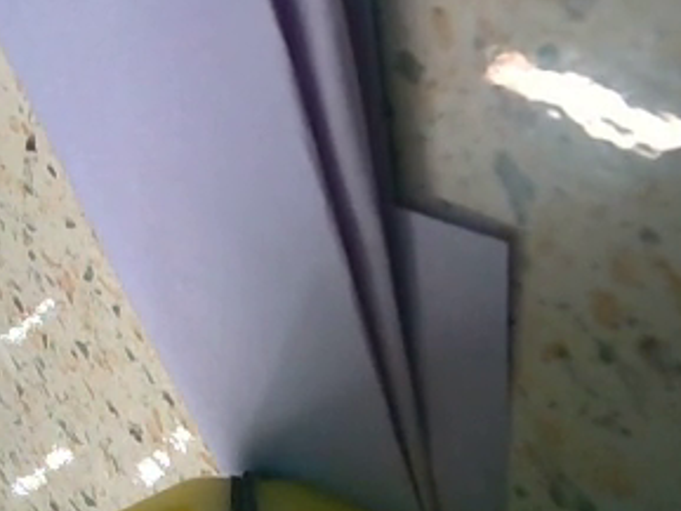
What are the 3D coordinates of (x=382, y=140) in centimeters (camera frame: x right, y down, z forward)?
(0.3, -0.8, 6.3)

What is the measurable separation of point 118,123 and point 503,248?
0.040 m

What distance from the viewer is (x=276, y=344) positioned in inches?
3.21

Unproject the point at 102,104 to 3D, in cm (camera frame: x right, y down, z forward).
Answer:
(-2.2, -1.4, 8.4)

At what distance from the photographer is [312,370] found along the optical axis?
0.260 ft

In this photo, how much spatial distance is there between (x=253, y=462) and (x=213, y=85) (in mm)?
42

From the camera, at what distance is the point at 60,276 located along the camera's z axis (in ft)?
0.368

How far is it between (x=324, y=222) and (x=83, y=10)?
3.0cm

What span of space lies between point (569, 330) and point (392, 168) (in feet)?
0.052

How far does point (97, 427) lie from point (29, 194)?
1.35 inches

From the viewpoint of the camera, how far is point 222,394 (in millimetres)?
93

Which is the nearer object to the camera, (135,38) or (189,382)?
(135,38)

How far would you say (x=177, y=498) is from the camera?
8.5 centimetres

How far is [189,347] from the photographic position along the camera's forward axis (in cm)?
9.3

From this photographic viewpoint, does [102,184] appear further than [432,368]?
Yes

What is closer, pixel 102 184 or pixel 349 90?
pixel 349 90

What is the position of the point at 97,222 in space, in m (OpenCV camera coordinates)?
(-0.026, -0.003, 0.095)

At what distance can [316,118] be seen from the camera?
0.065m

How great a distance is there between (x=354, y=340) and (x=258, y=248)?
1.1 centimetres

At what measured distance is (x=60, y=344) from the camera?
0.121 meters

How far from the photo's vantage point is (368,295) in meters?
0.070
